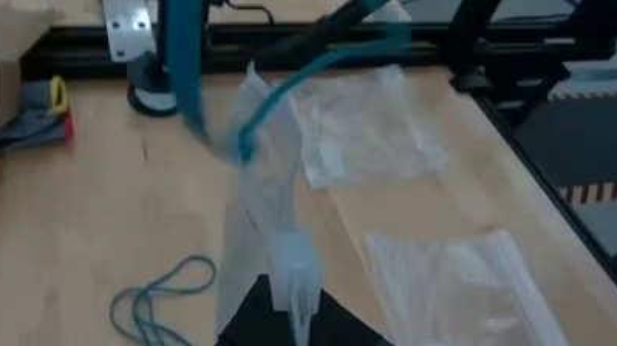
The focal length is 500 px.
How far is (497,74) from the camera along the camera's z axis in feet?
2.443

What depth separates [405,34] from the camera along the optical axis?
70.2cm

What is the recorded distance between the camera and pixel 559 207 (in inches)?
22.44

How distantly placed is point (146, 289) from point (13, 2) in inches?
17.17

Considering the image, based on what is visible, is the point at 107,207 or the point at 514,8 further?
the point at 514,8

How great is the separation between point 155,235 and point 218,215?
6.1 cm

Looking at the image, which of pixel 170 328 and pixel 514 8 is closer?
pixel 170 328

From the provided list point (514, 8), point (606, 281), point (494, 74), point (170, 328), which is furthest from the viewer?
point (514, 8)

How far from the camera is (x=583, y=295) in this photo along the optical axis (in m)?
0.492

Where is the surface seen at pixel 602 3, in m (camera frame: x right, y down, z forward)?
(0.401, -0.232, 0.766)

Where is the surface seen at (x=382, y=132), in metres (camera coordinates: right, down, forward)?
(0.081, -0.045, 0.584)

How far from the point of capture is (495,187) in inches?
22.28

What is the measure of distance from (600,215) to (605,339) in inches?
55.04

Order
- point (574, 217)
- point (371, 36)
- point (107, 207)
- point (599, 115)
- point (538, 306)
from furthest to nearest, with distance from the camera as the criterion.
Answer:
point (599, 115)
point (371, 36)
point (574, 217)
point (538, 306)
point (107, 207)

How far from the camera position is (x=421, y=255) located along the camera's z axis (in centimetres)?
47.7

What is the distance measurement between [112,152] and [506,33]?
581 mm

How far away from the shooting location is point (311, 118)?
0.571 m

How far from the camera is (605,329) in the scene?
0.472 metres

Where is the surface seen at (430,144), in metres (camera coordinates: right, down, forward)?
(0.134, -0.031, 0.588)

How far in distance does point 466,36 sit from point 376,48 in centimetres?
11.6

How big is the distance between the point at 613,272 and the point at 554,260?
2.34 inches

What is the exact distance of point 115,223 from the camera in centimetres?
41.7

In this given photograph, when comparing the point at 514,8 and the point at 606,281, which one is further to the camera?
the point at 514,8
